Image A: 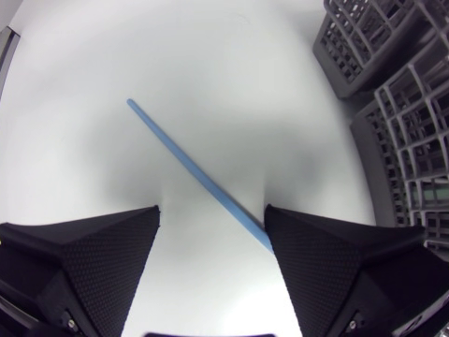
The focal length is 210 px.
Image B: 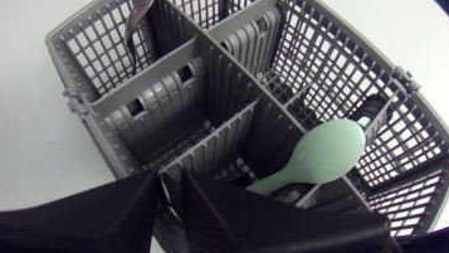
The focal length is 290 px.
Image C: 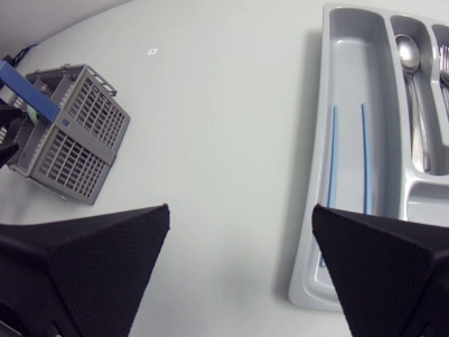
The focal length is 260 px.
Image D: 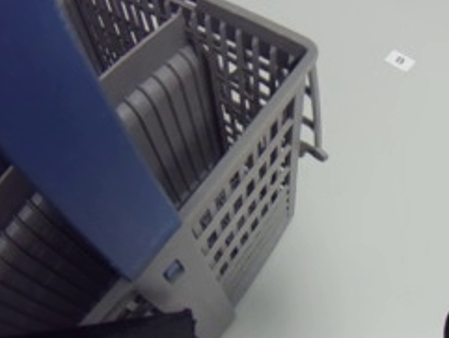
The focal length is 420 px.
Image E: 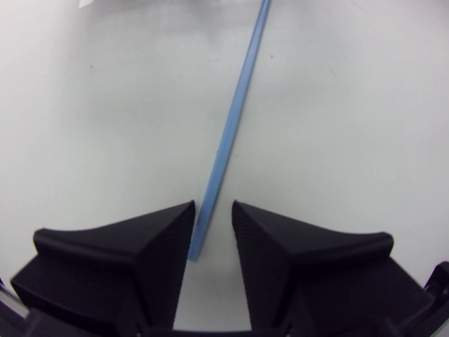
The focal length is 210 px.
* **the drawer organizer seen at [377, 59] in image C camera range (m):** 0.274
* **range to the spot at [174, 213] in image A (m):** 0.108
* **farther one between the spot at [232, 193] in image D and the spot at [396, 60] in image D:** spot at [396, 60] in image D
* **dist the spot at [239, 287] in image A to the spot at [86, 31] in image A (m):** 0.224
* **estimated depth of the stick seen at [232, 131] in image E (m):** 0.109
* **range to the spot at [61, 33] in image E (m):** 0.100
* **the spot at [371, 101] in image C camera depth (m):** 0.261
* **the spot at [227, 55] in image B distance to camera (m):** 0.140
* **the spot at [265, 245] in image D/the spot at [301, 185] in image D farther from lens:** spot at [301, 185] in image D
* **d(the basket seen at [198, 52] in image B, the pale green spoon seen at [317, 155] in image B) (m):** 0.090
